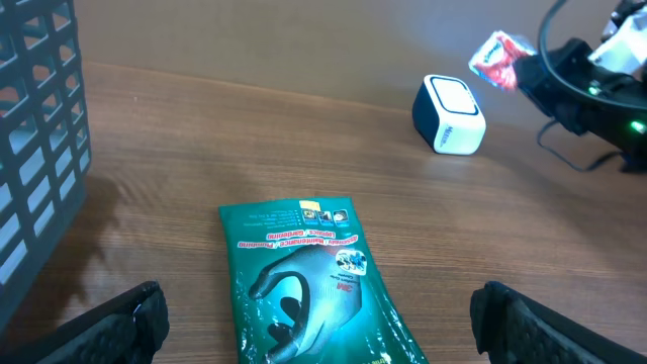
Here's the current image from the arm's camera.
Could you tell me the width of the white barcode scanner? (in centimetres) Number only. 11.1
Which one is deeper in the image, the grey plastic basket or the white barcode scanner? white barcode scanner
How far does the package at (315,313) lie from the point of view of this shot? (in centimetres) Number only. 24.6
